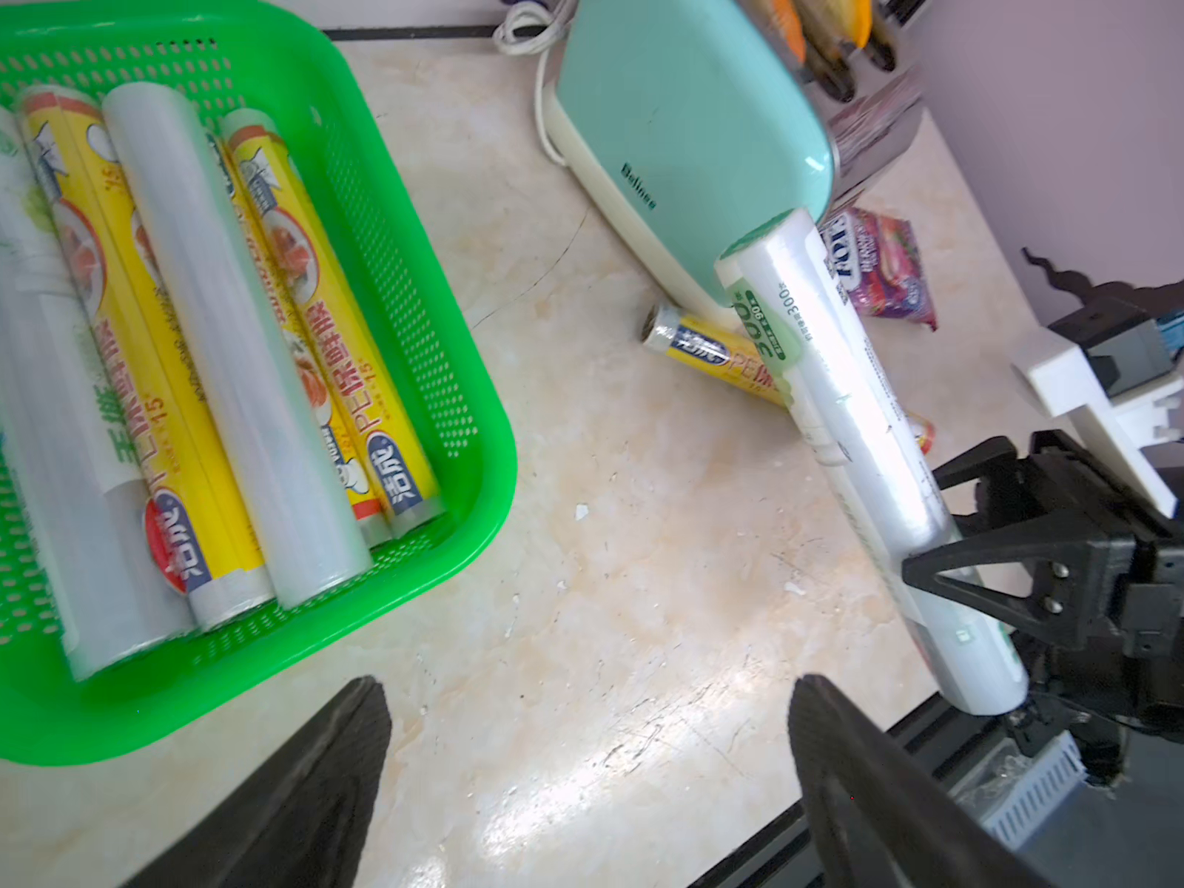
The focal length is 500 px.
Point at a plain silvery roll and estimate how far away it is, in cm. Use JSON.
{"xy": [293, 491], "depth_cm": 26.5}
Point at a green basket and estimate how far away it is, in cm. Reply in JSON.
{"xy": [239, 53], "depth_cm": 33.2}
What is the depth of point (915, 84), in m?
0.37
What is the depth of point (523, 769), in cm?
34.2
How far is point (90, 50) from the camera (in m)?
0.29
